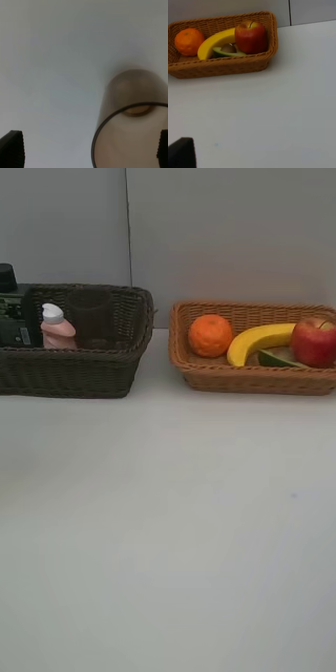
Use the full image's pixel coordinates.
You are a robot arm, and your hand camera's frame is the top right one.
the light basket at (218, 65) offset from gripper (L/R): 5.1 in left
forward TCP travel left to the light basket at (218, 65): 14.6 in
